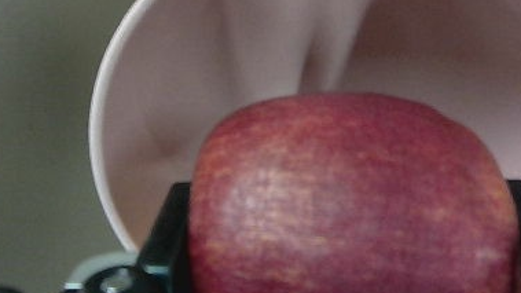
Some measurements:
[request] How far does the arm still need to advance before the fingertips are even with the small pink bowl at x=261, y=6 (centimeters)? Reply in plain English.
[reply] It's 4.5 cm.
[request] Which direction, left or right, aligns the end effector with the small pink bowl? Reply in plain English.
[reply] Left.
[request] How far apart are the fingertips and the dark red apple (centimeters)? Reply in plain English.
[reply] Distance is 4.1 cm.
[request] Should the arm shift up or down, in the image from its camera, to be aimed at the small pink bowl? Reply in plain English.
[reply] Camera frame says up.
